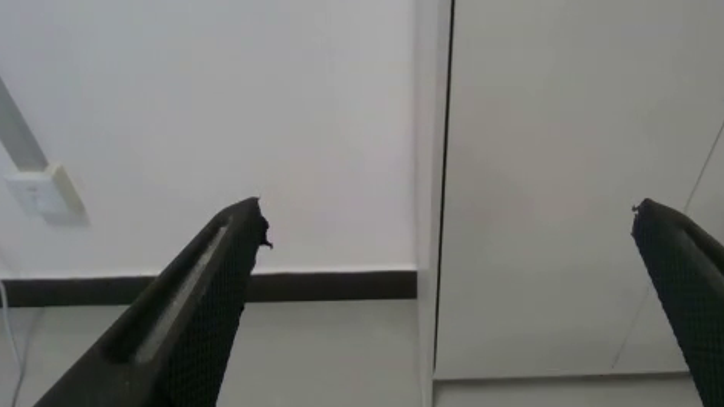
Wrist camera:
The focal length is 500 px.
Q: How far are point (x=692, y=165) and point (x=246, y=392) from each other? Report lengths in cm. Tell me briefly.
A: Straight line: 75.7 centimetres.
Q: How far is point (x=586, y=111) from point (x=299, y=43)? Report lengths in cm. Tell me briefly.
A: Straight line: 41.7 centimetres.
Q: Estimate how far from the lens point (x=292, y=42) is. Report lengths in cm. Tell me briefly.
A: Estimated at 71.0 centimetres.
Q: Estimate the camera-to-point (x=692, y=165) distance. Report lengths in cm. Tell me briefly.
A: It's 47.4 centimetres away.
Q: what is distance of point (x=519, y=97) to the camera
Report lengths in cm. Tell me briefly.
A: Roughly 43.4 centimetres.
